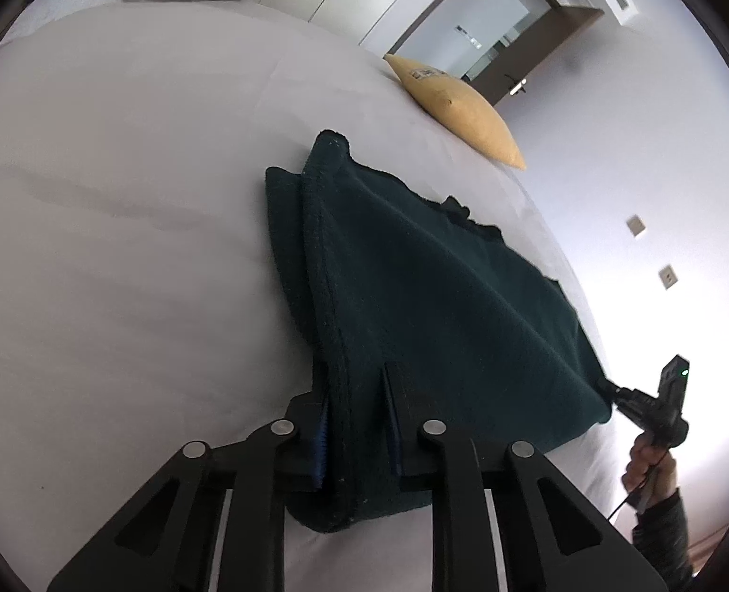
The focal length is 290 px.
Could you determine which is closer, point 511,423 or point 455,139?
point 511,423

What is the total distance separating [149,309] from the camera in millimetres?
116

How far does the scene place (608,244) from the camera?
144.6 centimetres

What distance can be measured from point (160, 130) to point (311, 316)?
7.80 inches

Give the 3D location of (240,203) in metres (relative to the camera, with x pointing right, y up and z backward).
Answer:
(-0.084, 0.063, -0.180)

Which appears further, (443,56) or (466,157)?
(443,56)

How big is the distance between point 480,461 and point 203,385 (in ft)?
0.385

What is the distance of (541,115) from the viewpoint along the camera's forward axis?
1.821 meters

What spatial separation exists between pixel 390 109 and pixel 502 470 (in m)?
0.596

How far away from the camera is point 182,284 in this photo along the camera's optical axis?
0.437 ft

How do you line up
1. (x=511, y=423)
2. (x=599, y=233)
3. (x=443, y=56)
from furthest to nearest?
(x=443, y=56) → (x=599, y=233) → (x=511, y=423)

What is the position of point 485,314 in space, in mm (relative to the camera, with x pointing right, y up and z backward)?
(90, -13, -206)

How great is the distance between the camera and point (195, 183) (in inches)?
6.51

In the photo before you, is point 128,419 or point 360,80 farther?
point 360,80

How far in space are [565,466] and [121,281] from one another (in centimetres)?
46.6

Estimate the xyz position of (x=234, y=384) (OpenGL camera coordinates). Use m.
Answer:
(-0.062, -0.042, -0.127)

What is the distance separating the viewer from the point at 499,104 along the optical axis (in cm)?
204.2

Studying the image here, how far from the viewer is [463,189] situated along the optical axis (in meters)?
0.450

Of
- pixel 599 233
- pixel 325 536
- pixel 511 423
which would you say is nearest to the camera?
pixel 325 536

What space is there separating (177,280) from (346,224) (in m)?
0.110

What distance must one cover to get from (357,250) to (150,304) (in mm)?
124

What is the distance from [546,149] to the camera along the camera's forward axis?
71.91 inches

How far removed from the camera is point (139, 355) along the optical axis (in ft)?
0.342
